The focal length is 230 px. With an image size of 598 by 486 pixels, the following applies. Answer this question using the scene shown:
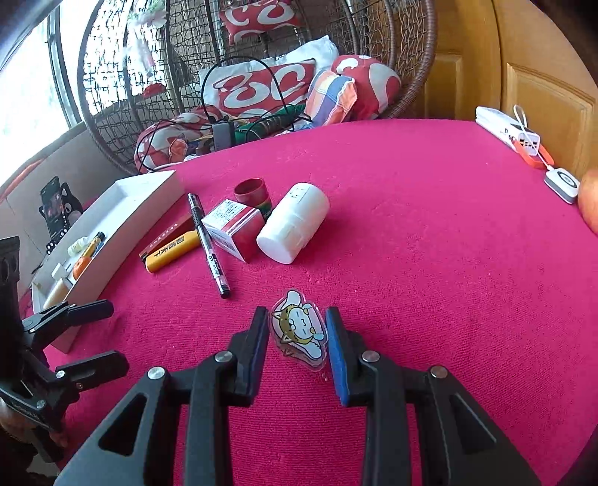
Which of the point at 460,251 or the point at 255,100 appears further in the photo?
the point at 255,100

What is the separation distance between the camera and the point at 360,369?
7.5 cm

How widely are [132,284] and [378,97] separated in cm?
47.1

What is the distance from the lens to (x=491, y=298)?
0.111 meters

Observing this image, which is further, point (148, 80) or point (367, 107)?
point (148, 80)

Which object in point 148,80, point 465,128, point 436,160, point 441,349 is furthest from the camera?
point 148,80

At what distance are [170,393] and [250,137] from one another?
525mm

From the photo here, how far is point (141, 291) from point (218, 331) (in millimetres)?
114

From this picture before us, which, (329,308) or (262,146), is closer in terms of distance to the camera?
(329,308)

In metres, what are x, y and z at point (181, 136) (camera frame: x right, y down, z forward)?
(-0.292, -0.295, 0.481)

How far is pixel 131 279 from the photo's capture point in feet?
0.687

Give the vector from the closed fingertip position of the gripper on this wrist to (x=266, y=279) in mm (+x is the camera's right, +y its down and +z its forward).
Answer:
(-24, -16, 41)

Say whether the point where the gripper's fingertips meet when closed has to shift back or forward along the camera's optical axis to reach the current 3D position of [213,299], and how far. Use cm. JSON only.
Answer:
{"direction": "forward", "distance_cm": 3.9}

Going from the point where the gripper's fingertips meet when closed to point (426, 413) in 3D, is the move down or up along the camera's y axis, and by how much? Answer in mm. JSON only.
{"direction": "down", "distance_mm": 17}

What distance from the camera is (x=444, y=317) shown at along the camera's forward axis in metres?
0.117

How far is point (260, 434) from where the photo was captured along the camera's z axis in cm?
9.6

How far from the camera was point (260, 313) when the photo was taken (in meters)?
0.112

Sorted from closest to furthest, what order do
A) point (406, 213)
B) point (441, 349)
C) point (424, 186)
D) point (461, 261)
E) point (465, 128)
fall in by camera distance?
1. point (441, 349)
2. point (461, 261)
3. point (406, 213)
4. point (424, 186)
5. point (465, 128)

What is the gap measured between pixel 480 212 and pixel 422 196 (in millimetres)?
62

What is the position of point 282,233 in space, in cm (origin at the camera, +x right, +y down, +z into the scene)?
(-0.9, -1.3, 15.6)

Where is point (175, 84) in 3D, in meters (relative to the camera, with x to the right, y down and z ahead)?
(-0.482, -0.669, 0.639)

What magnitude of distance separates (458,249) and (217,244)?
204 millimetres

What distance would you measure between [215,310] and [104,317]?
0.132 metres

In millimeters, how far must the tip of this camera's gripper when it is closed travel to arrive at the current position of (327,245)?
69

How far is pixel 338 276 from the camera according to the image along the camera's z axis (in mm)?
158

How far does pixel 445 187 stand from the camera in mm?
196

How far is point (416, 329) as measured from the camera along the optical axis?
0.118 metres
